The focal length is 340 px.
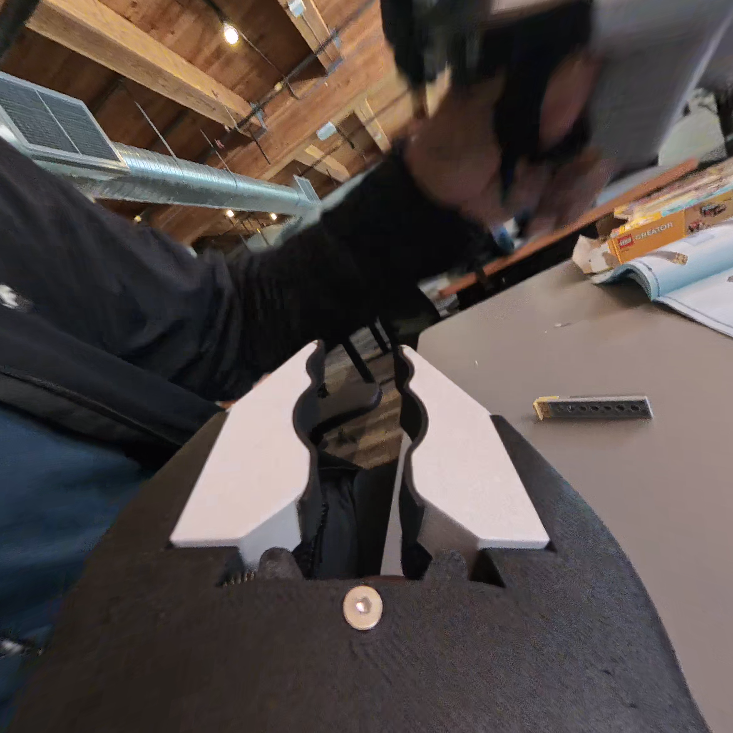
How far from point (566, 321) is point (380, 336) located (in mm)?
3605

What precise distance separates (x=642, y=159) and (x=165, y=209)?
6054 millimetres

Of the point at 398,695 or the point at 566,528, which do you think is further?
the point at 566,528

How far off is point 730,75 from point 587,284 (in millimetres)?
410

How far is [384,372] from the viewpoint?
344.6 centimetres

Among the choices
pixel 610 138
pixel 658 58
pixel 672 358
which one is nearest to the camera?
pixel 658 58

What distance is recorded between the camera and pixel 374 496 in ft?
1.050

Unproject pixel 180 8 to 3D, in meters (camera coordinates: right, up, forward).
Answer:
(-1.515, 2.893, 2.831)

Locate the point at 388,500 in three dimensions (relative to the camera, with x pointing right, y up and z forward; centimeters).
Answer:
(2.0, -12.5, 30.5)

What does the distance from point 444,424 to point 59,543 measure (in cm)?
22.8

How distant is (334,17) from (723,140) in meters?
4.023

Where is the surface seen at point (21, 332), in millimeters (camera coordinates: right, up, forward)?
(-225, 21, 217)

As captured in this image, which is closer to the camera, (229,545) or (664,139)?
(229,545)

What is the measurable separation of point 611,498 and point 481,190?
18.7 centimetres

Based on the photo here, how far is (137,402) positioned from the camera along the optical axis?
0.253 m

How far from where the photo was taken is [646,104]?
0.108 meters

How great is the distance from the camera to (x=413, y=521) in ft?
0.244

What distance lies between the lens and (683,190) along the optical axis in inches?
19.01

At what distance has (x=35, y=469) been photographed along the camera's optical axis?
0.189 metres

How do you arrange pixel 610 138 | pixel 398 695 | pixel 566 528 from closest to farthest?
pixel 398 695 < pixel 566 528 < pixel 610 138

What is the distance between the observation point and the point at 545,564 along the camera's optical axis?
60 millimetres

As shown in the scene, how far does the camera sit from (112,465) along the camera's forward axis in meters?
0.225

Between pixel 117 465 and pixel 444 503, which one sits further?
pixel 117 465
